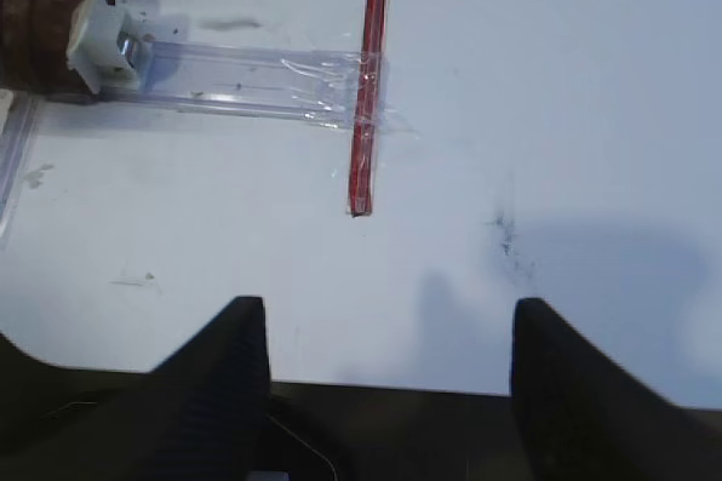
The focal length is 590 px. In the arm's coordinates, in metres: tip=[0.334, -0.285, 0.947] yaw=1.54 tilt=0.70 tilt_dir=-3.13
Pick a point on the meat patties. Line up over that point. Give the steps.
Meat patties: pixel (43, 22)
Spot straight below the gripper: (398, 360)
Gap right in the picture ≈ -0.147 m
Gap up in the picture ≈ 0.134 m
Picture right, in the arm's axes = (cos(yaw), sin(yaw)) = (cos(1.54), sin(1.54)) = (0.031, 1.000)
Picture up, in the arm's axes = (-sin(yaw), cos(yaw)) = (-1.000, 0.031)
Move = gap right · picture right + gap up · picture up = -0.147 · (0.031, 1.000) + 0.134 · (-1.000, 0.031) = (-0.139, -0.143) m
New position = tip + move = (0.334, -0.285) + (-0.139, -0.143) = (0.195, -0.428) m
Length of the move = √((-0.139)² + (-0.143)²) = 0.199 m
Lined up before moving (within 0.02 m)? 0.199 ≥ 0.02, so no
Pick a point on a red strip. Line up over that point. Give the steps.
Red strip: pixel (370, 63)
Spot straight below the gripper: (398, 360)
Gap right in the picture ≈ -0.015 m
Gap up in the picture ≈ 0.149 m
Picture right, in the arm's axes = (cos(yaw), sin(yaw)) = (cos(1.54), sin(1.54)) = (0.031, 1.000)
Picture up, in the arm's axes = (-sin(yaw), cos(yaw)) = (-1.000, 0.031)
Move = gap right · picture right + gap up · picture up = -0.015 · (0.031, 1.000) + 0.149 · (-1.000, 0.031) = (-0.149, -0.010) m
New position = tip + move = (0.334, -0.285) + (-0.149, -0.010) = (0.185, -0.295) m
Length of the move = √((-0.149)² + (-0.010)²) = 0.149 m
Lined up before moving (within 0.02 m)? 0.149 ≥ 0.02, so no
